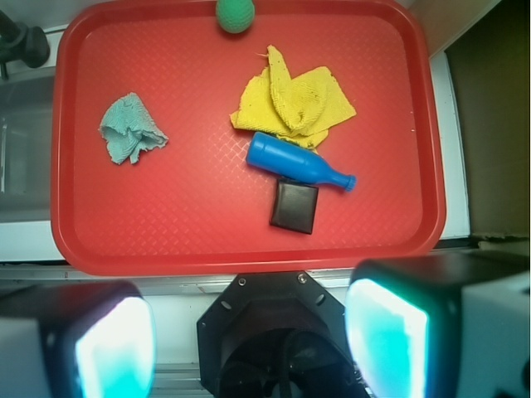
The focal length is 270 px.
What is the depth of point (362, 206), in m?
0.280
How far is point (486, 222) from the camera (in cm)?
26.8
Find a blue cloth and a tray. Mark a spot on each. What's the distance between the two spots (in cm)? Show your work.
Blue cloth: at (129, 129), depth: about 26.1 cm
Tray: at (208, 240), depth: about 27.8 cm
Offset across the image: about 13.2 cm
Depth offset = 27.8 - 26.1 = 1.7 cm
Distance = sqrt(offset across the image^2 + depth offset^2) = sqrt(13.2^2 + 1.7^2) = 13.3 cm
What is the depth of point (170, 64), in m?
0.291
